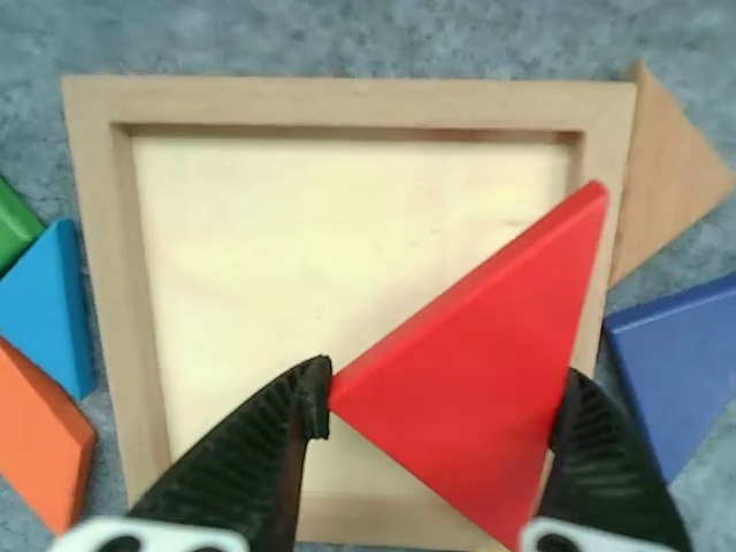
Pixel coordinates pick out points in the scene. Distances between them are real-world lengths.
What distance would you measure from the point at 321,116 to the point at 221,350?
65mm

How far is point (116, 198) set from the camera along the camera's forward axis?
0.117 metres

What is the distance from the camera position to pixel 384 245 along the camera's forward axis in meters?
0.123

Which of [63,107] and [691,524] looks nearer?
[63,107]

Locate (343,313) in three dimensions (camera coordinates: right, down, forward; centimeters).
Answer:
(-1.0, 0.9, 12.9)

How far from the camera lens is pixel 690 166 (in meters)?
0.109

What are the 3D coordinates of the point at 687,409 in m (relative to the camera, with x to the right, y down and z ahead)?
(0.073, 0.032, 0.125)

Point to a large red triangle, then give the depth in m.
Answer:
(483, 381), 0.114 m

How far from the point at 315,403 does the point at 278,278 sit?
0.115 ft

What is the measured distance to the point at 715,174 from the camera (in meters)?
0.109

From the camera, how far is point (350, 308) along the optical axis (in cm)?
12.9

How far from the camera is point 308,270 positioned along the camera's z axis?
0.415 ft

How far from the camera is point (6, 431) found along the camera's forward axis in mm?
141

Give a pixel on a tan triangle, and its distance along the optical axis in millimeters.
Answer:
(667, 173), 110 millimeters

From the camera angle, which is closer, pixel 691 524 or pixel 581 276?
pixel 581 276

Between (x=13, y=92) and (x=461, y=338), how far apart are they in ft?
0.391

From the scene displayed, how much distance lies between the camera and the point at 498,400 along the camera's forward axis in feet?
0.378

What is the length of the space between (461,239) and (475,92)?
33 mm

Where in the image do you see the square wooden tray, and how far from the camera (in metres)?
[98, 289], 0.124 metres
